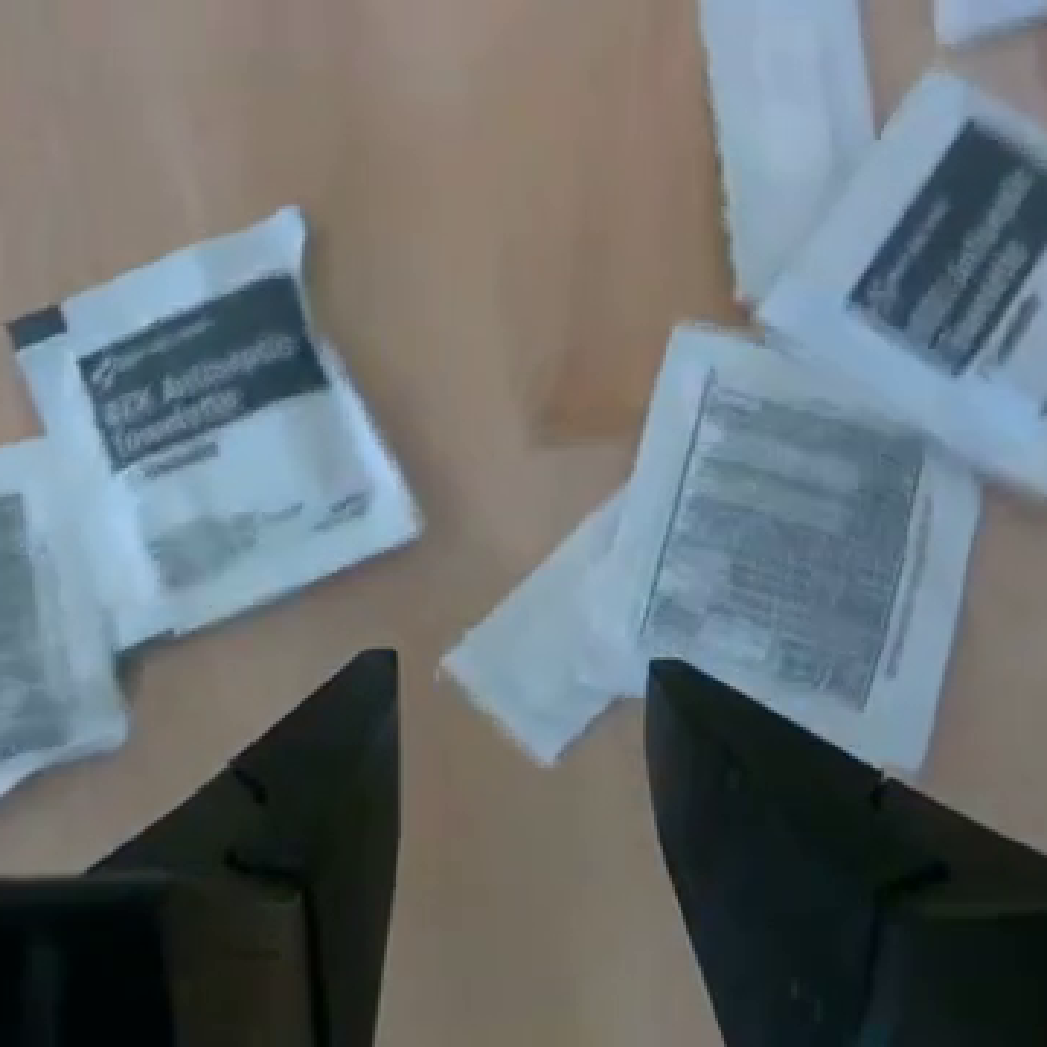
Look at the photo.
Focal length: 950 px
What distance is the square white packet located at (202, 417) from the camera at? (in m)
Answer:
0.144 m
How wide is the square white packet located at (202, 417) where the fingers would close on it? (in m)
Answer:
0.044 m
